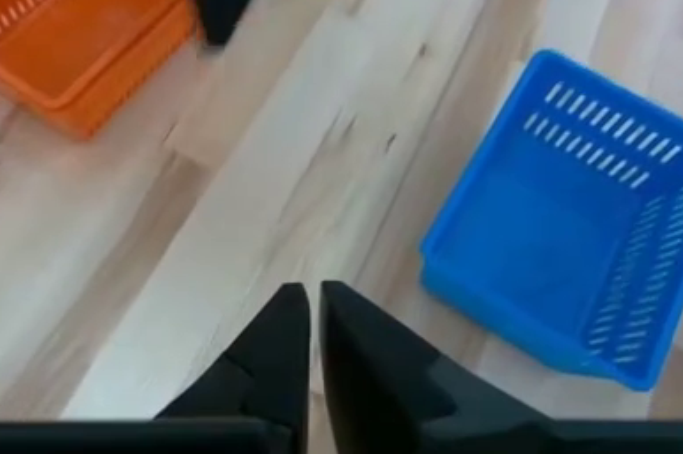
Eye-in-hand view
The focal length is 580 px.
Pulling the orange basket at x=59, y=7 toward the side edge of the photo it's farthest from: right or left?
=> right
Of the two sideways gaps around the orange basket at x=59, y=7, is the gap to the left border the smaller one?
=> yes
